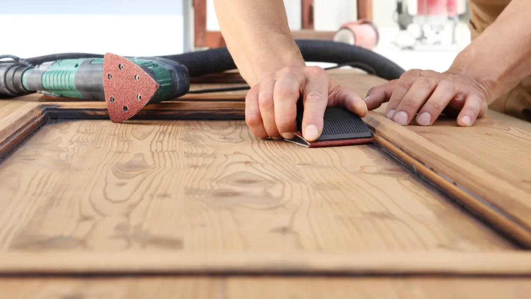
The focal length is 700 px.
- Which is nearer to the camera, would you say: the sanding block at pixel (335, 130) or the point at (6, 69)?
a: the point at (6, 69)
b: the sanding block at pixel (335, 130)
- b
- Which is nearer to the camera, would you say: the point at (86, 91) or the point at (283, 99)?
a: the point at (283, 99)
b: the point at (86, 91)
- a
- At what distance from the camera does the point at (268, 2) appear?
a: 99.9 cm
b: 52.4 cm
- a
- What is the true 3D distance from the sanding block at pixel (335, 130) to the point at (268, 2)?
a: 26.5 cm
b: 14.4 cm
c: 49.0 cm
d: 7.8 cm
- a
